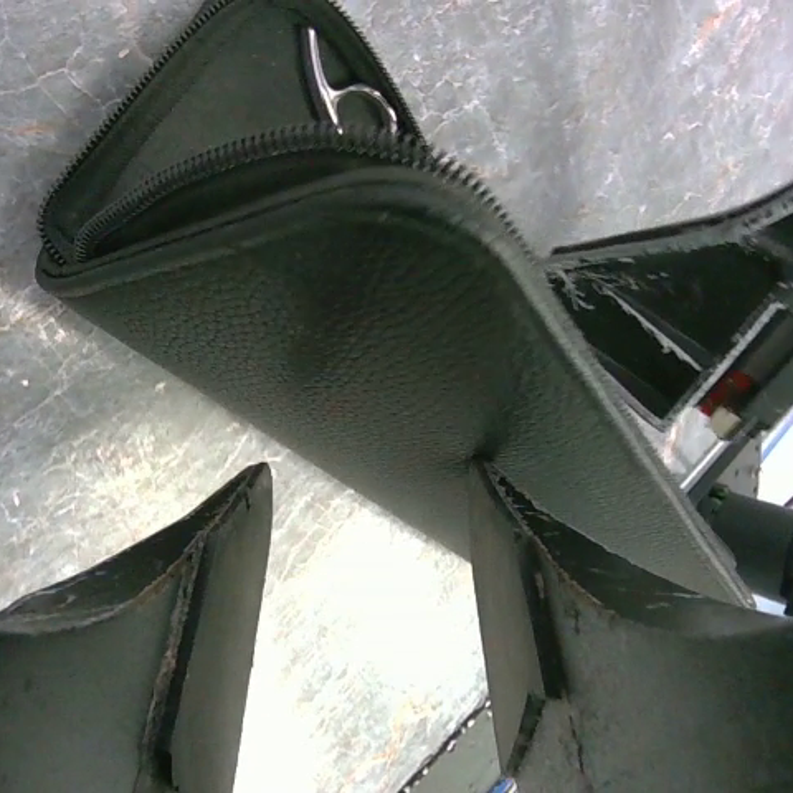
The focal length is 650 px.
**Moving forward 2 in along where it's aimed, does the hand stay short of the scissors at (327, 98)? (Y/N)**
Y.

